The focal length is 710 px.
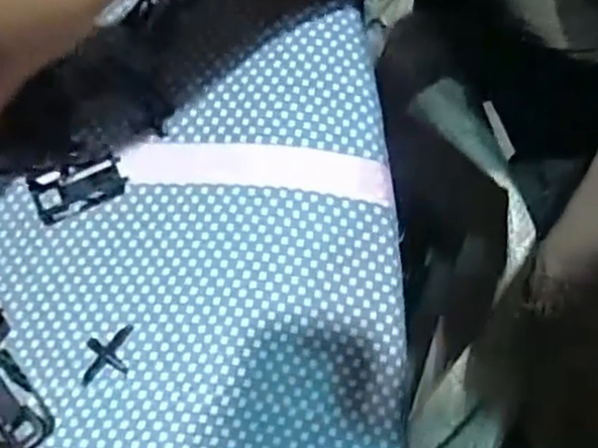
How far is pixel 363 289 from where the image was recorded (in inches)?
11.44

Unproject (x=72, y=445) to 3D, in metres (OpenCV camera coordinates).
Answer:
(-0.089, 0.087, 0.287)

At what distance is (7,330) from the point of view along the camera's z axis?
301 mm

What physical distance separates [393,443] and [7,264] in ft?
0.579

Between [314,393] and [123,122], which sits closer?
[314,393]

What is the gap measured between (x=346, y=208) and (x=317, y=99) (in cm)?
5.1

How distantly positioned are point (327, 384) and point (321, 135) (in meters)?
0.105

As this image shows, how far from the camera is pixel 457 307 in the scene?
2.121 feet

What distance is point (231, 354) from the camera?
0.289 metres

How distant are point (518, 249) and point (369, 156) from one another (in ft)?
0.596

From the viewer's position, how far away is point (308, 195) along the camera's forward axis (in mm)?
302

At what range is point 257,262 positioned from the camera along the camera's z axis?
298mm

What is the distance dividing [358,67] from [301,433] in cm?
15.7

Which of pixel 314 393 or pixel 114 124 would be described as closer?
pixel 314 393

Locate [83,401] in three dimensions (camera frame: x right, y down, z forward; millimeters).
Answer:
(-86, 71, 291)

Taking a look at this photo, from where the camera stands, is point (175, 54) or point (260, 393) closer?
point (260, 393)

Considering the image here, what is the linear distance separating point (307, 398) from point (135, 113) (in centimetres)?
14.2

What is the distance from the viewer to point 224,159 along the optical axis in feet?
1.014

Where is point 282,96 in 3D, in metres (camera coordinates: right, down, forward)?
(-0.007, -0.056, 0.313)

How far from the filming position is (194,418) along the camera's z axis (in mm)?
285

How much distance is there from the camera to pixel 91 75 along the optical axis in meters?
0.316
